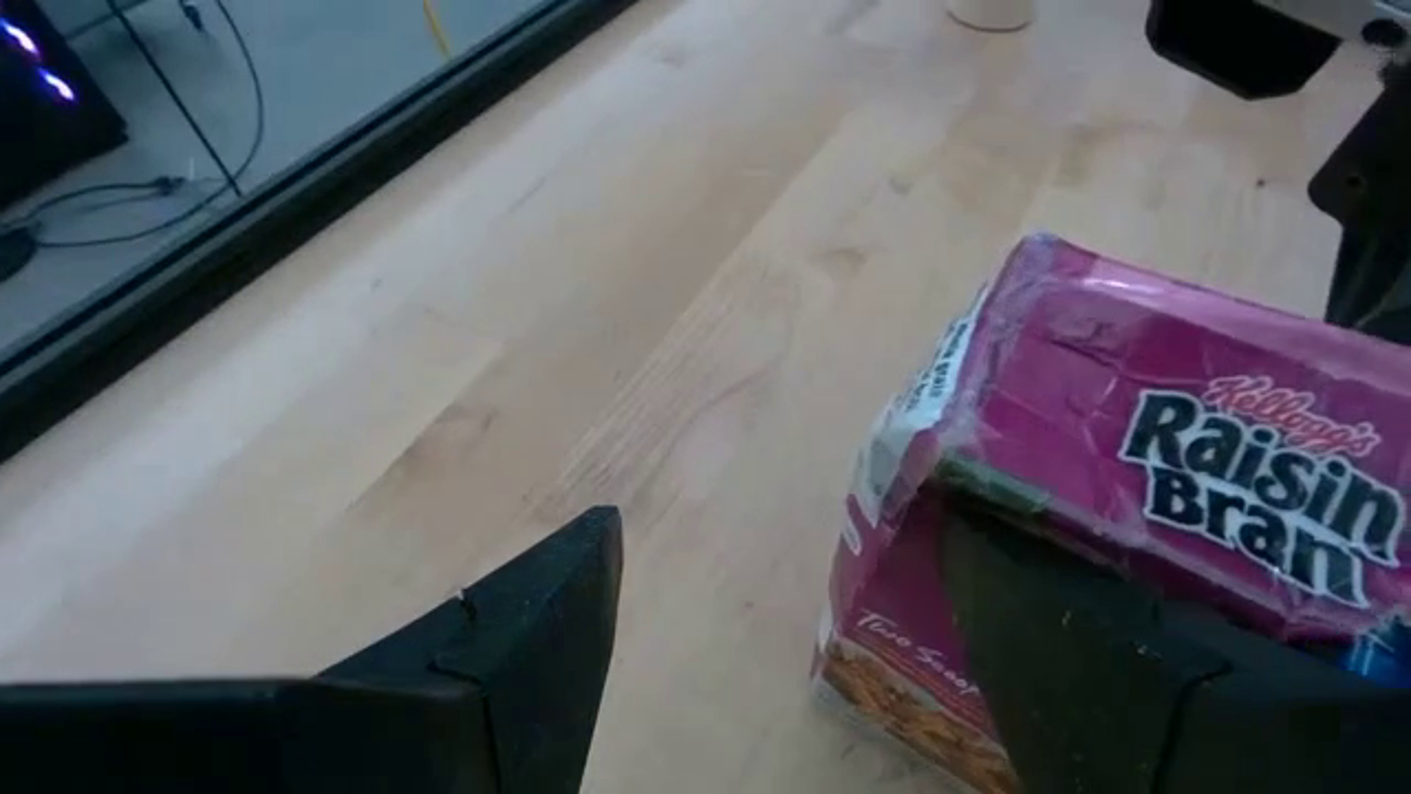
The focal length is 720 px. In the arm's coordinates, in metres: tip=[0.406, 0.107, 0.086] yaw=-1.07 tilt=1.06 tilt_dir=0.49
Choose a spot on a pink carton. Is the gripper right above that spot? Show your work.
Pink carton: at (1162, 409)
Where the gripper would land: (753, 707)
Gap right in the picture ≈ 0.045 m
Gap up in the picture ≈ -0.002 m
Picture right, in the arm's axes = (cos(yaw), sin(yaw)) = (cos(-1.07), sin(-1.07)) = (0.480, -0.877)
Picture up, in the arm's axes = (-sin(yaw), cos(yaw)) = (0.877, 0.480)
Move = gap right · picture right + gap up · picture up = 0.045 · (0.480, -0.877) + (-0.002) · (0.877, 0.480) = (0.020, -0.040) m
Target = tip + move = (0.406, 0.107) + (0.020, -0.040) = (0.426, 0.067) m
Length of the move = √(0.020² + (-0.040)²) = 0.045 m
Lined up (within 0.02 m)? 0.045 ≥ 0.02, so no
